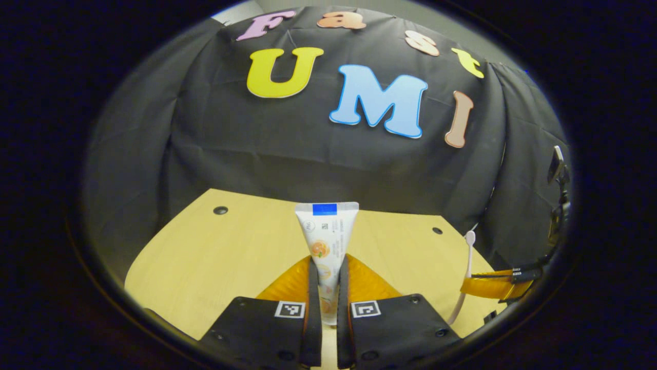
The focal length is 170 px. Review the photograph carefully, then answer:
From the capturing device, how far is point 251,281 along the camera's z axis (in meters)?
0.263

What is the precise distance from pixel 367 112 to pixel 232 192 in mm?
666

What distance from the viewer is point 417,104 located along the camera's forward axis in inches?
22.04

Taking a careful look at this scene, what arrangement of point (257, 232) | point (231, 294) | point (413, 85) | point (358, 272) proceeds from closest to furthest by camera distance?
point (358, 272) < point (231, 294) < point (257, 232) < point (413, 85)

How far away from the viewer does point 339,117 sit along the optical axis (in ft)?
1.923

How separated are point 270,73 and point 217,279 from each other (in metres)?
0.808

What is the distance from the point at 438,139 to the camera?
2.049 feet

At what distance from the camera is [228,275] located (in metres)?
0.258

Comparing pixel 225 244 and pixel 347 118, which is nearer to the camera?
pixel 225 244

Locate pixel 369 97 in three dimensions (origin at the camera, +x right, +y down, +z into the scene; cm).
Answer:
(17.0, -42.1, 55.7)

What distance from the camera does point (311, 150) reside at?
2.071 ft

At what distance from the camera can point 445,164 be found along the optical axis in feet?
2.192

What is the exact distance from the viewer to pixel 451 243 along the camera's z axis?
1.616ft

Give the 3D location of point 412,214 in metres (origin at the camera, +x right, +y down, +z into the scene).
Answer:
(0.412, 0.140, 0.713)

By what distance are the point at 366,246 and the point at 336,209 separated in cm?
39.8

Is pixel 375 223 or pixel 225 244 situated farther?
pixel 375 223

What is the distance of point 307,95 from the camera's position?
1.831 ft

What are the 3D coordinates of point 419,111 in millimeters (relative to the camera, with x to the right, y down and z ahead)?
(405, -388, 573)

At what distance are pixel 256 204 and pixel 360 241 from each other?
386mm

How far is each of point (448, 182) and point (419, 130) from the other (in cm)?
35.5

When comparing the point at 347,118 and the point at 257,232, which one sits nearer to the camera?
the point at 257,232

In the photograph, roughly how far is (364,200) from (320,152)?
11.29 inches

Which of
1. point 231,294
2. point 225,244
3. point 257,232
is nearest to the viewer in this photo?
point 231,294
